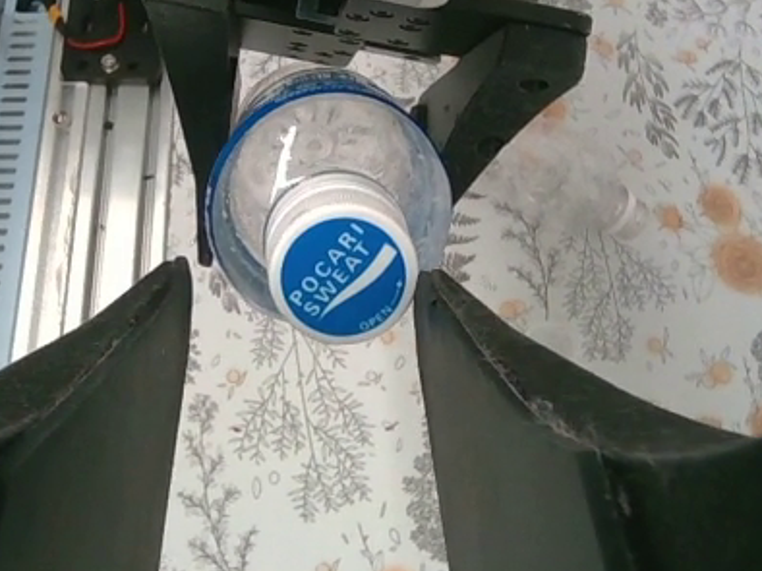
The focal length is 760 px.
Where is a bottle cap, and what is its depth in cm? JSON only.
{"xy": [339, 248], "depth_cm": 14.6}
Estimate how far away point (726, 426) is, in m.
0.457
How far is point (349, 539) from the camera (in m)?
0.424
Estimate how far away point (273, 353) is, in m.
0.464
